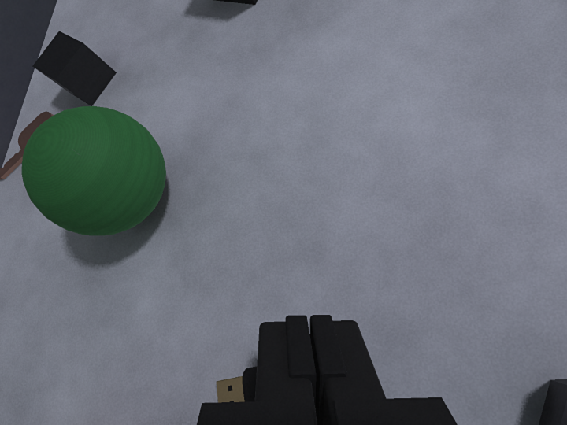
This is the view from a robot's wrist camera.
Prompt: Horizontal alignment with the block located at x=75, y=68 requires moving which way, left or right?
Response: Left.

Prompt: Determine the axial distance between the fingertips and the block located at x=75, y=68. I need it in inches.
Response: Approximately 4.9 in.

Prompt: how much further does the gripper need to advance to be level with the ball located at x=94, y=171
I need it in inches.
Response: Approximately 1.7 in.

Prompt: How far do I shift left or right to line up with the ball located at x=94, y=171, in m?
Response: 0.078 m to the left.

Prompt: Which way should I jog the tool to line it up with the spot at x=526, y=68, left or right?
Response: Right.

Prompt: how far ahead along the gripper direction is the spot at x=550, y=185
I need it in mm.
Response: Approximately 29 mm.

